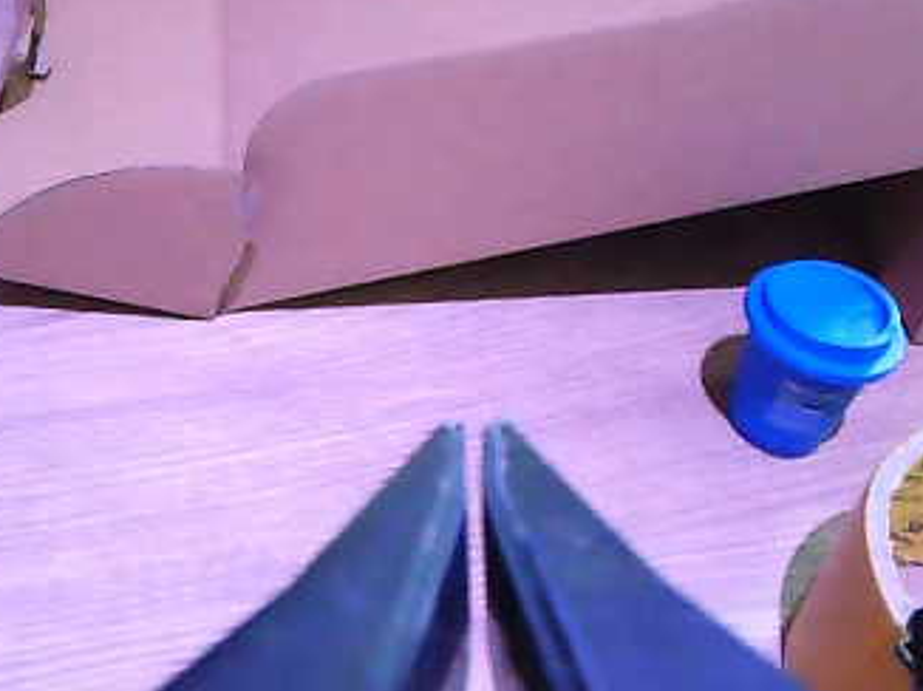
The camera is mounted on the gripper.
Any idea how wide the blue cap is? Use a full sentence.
The span of the blue cap from edge to edge is 3.7 centimeters.
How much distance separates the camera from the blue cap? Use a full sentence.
From the look of it, the blue cap is 29.5 centimeters from the camera.
